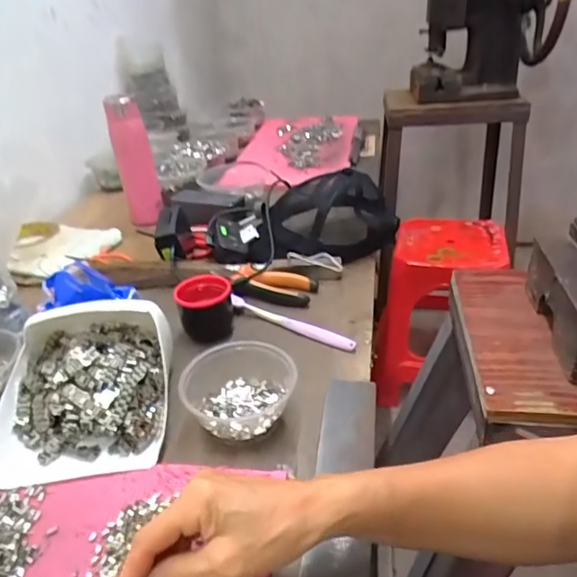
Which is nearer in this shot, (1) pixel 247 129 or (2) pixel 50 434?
(2) pixel 50 434

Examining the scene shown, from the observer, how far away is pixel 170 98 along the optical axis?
1249 mm

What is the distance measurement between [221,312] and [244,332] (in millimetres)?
38

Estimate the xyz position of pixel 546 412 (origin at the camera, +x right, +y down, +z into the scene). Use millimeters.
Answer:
(265, 128, 514)

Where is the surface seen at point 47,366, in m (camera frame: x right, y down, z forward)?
(-0.237, 0.076, 0.490)

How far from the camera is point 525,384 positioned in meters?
0.54

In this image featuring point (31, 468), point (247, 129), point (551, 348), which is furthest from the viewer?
point (247, 129)

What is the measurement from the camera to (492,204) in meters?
1.93

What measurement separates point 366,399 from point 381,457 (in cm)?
48.3

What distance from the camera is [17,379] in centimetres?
49.4

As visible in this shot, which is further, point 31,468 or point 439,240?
point 439,240

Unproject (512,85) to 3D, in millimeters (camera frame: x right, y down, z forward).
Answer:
(658, -595, 1465)

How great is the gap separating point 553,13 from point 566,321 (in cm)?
123.0

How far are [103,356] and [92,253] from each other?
1.146 feet

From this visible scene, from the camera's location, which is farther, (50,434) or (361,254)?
(361,254)

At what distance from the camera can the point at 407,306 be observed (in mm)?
1307

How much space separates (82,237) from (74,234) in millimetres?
19

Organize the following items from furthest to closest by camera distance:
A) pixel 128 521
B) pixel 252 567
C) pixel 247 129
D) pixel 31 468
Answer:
pixel 247 129
pixel 31 468
pixel 128 521
pixel 252 567

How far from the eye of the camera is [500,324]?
63.9 cm

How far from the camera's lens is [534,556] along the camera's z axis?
0.33 m

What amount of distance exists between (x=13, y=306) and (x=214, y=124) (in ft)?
2.92

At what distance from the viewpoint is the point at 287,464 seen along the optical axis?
0.43m

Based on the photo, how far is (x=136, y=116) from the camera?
83.9cm
